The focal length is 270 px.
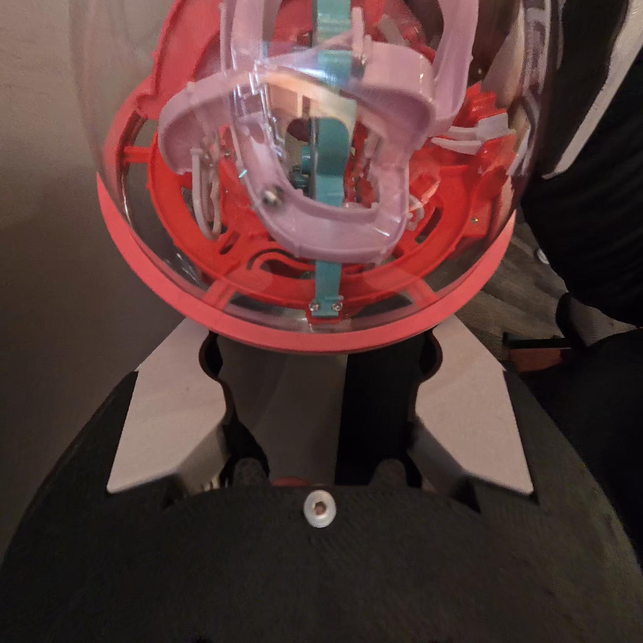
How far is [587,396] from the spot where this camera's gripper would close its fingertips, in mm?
256

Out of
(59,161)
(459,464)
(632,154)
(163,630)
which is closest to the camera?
(163,630)

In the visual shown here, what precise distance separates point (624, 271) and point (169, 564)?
366 mm

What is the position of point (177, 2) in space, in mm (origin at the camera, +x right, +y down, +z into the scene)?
(-40, -89, 75)

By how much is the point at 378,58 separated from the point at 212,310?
0.075 meters

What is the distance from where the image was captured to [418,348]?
11.26 inches

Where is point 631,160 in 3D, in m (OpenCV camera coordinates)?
(0.215, -0.112, 0.187)

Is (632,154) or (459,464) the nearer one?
(459,464)

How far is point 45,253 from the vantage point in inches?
5.36

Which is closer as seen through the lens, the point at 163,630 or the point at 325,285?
the point at 163,630

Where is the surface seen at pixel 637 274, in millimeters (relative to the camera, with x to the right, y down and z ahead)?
(280, -42, 239)

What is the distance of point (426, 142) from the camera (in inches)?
2.81

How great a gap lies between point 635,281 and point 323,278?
32.9cm

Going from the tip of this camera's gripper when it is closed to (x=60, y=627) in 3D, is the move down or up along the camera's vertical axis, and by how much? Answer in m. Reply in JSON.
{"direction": "down", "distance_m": 0.058}

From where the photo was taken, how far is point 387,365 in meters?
0.247

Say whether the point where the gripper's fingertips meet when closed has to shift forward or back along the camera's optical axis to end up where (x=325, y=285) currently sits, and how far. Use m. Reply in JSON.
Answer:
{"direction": "back", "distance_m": 0.073}

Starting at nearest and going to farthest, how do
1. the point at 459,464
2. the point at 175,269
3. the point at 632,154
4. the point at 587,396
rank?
the point at 459,464 < the point at 175,269 < the point at 632,154 < the point at 587,396

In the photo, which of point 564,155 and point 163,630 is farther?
point 564,155

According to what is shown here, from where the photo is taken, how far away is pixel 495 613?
0.038 meters

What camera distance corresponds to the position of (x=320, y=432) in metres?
0.204

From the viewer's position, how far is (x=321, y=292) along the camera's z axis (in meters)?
0.080

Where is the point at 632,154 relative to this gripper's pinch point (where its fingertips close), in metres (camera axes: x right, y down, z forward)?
(0.213, -0.099, 0.033)

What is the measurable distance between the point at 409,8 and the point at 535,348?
2079 millimetres

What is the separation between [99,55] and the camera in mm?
111

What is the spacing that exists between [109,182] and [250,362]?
122mm

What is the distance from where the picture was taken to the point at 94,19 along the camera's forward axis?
0.404 feet
